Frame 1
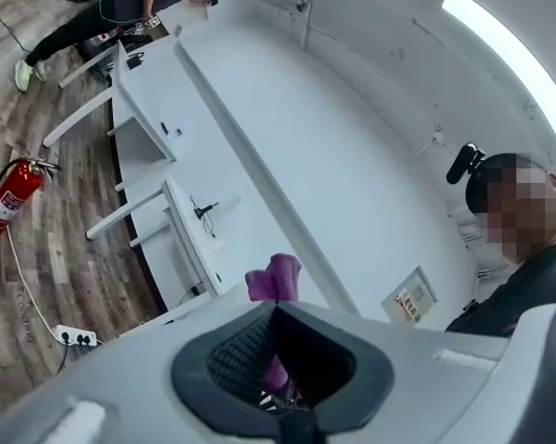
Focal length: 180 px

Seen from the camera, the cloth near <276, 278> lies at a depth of 0.19 metres.
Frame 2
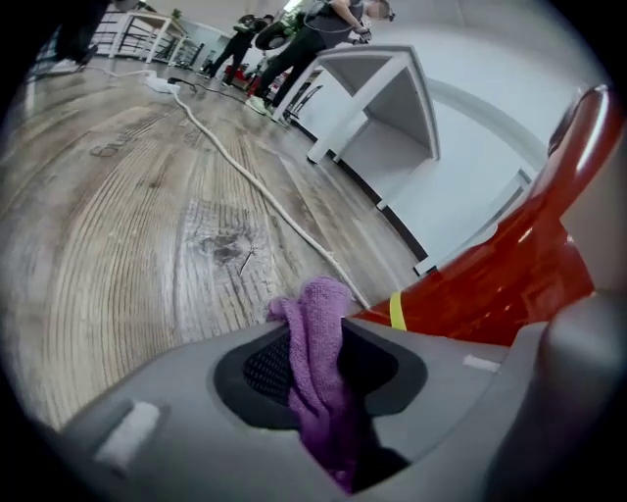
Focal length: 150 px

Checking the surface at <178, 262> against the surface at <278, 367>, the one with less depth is the surface at <278, 367>.
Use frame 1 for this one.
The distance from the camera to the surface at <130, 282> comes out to 1.14 metres.
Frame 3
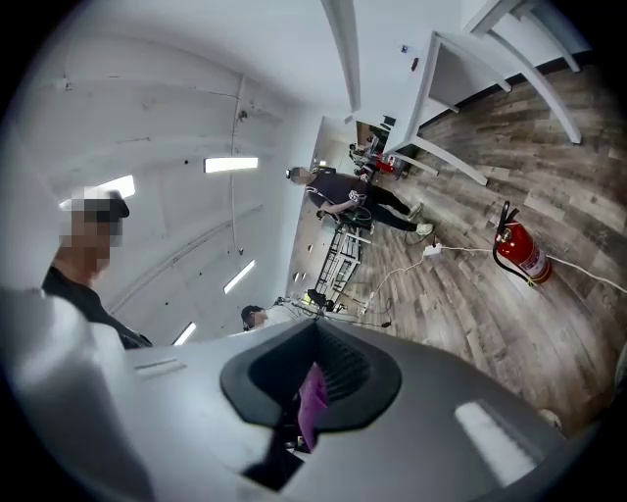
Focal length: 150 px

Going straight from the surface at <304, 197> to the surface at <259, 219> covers 1.64 metres.
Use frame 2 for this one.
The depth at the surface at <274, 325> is 0.09 metres.
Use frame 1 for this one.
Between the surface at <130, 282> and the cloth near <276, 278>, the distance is 1.54 metres.
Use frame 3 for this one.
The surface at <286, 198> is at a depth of 3.98 metres.
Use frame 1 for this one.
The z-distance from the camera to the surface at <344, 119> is 1.79 metres.
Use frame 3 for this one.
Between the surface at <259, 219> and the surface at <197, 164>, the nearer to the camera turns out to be the surface at <197, 164>.
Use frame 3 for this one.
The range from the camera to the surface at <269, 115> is 2.55 metres.
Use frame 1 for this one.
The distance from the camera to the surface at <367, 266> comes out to 1.44 metres.
